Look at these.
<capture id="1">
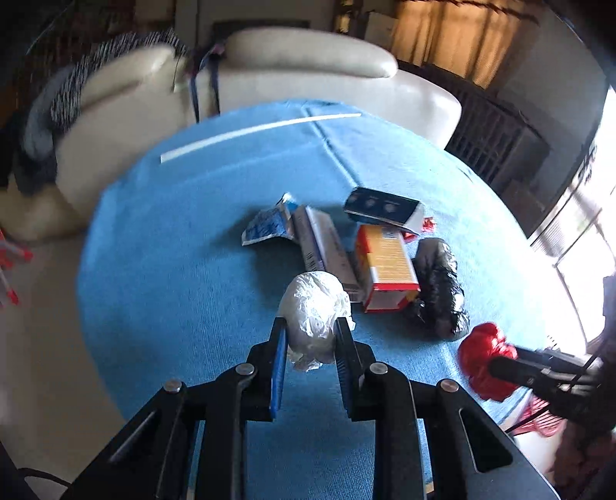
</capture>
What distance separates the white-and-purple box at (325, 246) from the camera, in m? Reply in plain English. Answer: The white-and-purple box at (325, 246) is at a depth of 0.247 m.
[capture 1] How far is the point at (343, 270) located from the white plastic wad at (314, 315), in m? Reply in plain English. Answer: The distance from the point at (343, 270) to the white plastic wad at (314, 315) is 0.129 m.
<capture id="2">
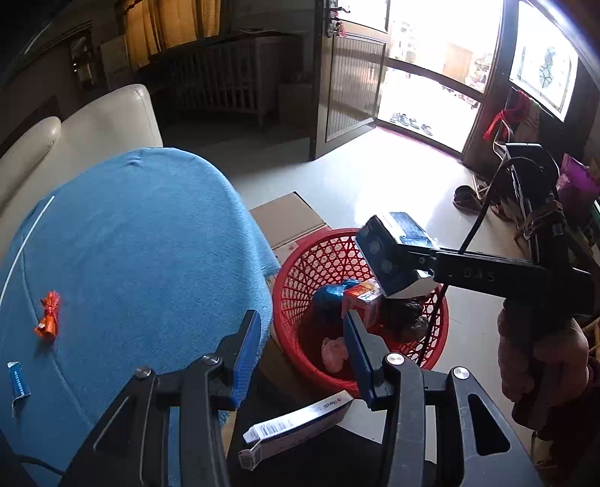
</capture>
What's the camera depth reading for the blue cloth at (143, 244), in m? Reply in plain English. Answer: The z-distance from the camera to the blue cloth at (143, 244) is 0.261 m.
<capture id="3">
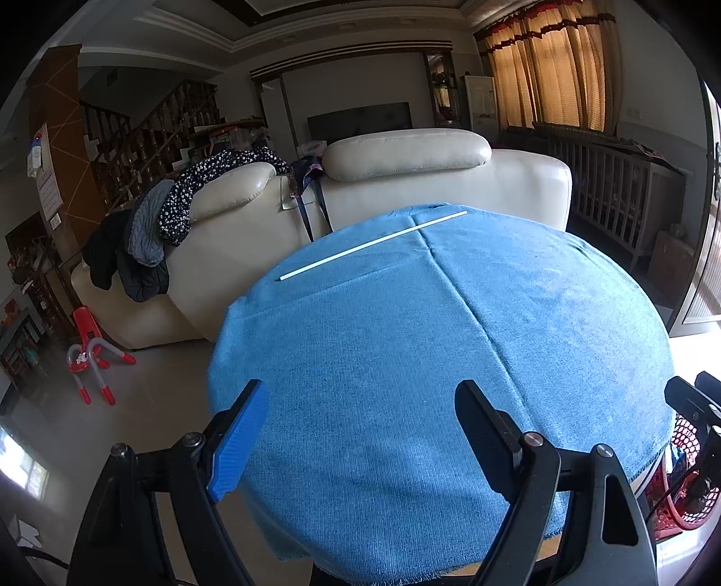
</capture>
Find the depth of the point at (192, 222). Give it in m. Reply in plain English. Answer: The point at (192, 222) is at a depth of 0.802 m.
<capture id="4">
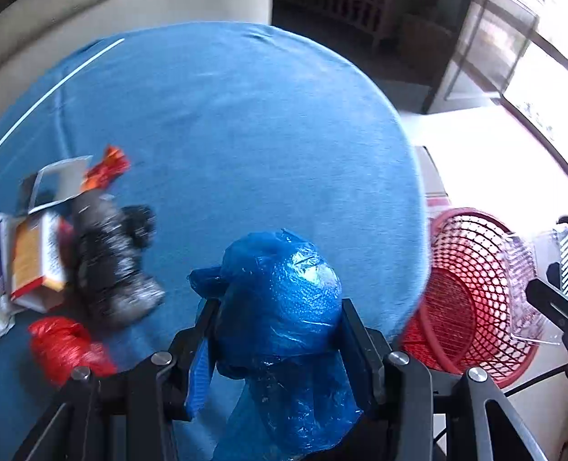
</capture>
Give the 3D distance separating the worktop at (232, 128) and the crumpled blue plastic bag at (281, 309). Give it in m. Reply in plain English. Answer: Between the worktop at (232, 128) and the crumpled blue plastic bag at (281, 309), the distance is 0.263 m.
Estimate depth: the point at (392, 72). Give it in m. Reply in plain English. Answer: The point at (392, 72) sits 1.479 m from the camera.
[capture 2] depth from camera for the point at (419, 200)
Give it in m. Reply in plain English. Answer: The distance between the lens and the point at (419, 200) is 1.248 m.
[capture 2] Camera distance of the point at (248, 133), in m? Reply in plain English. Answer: The camera sees the point at (248, 133) at a depth of 1.697 m.
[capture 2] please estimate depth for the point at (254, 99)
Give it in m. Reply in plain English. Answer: Looking through the camera, the point at (254, 99) is about 1.476 m away.
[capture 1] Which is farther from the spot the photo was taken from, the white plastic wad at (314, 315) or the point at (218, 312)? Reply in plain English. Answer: Checking the white plastic wad at (314, 315) against the point at (218, 312), the farther from the camera turns out to be the point at (218, 312).
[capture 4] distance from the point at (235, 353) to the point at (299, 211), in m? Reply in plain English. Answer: In the real scene, the point at (235, 353) and the point at (299, 211) are separated by 0.173 m, point to point.
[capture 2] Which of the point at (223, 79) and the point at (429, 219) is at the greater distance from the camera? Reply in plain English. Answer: Of the point at (223, 79) and the point at (429, 219), the one farther from the camera is the point at (223, 79).
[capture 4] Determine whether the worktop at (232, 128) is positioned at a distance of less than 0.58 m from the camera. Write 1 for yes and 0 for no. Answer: 1
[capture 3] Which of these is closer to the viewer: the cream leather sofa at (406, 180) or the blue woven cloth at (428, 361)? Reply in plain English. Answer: From the camera's viewpoint, the closer of the cream leather sofa at (406, 180) and the blue woven cloth at (428, 361) is the blue woven cloth.
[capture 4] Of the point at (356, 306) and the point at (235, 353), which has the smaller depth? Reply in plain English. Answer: Out of the point at (356, 306) and the point at (235, 353), closest to the camera is the point at (235, 353).
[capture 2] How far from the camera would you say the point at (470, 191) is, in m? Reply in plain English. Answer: The point at (470, 191) sits 1.212 m from the camera.
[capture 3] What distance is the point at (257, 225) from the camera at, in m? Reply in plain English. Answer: The point at (257, 225) has a depth from the camera of 0.845 m.
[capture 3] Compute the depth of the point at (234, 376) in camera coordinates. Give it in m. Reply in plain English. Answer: The distance between the lens and the point at (234, 376) is 0.376 m.
